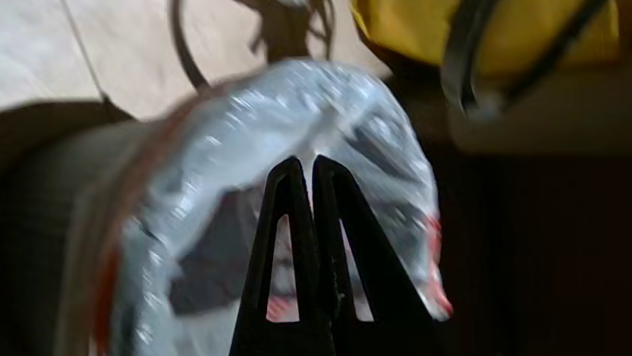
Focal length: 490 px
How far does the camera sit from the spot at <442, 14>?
About 27.4 inches.
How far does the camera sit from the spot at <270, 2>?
About 23.8 inches.
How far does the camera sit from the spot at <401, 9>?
About 27.7 inches.
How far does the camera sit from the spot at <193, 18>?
About 20.2 inches.
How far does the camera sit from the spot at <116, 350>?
About 6.5 inches.
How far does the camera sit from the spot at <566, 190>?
About 38.7 inches.
